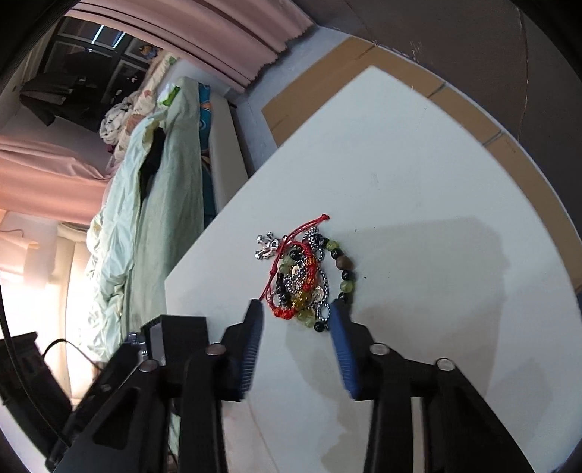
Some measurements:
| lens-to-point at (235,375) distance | 6.5 cm |
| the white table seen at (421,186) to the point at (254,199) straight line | 16.3 cm |
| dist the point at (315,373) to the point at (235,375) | 10.4 cm |
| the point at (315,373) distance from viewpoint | 14.6 cm |
